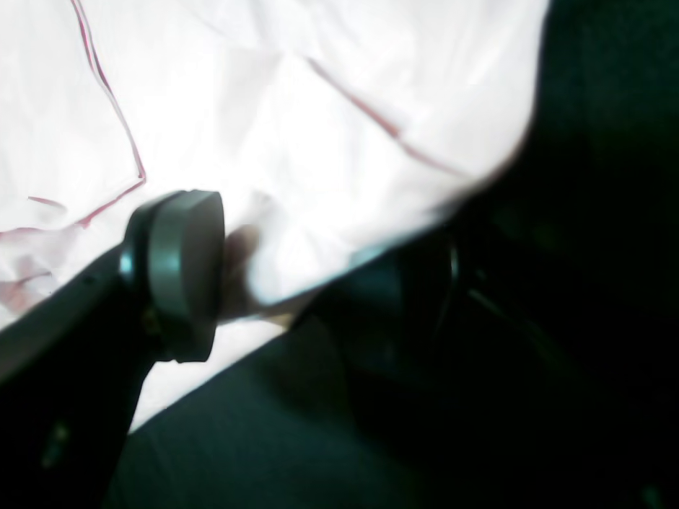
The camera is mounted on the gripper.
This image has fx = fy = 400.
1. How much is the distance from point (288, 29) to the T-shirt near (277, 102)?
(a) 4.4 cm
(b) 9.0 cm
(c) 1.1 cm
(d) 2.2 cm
d
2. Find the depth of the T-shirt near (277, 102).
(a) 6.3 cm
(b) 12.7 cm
b
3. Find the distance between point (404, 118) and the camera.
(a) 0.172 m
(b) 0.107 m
b
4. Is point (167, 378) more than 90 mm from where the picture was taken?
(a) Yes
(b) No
a
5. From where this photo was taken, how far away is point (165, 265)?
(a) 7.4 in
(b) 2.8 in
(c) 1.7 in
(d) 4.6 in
b
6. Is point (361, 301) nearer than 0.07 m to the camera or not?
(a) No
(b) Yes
a
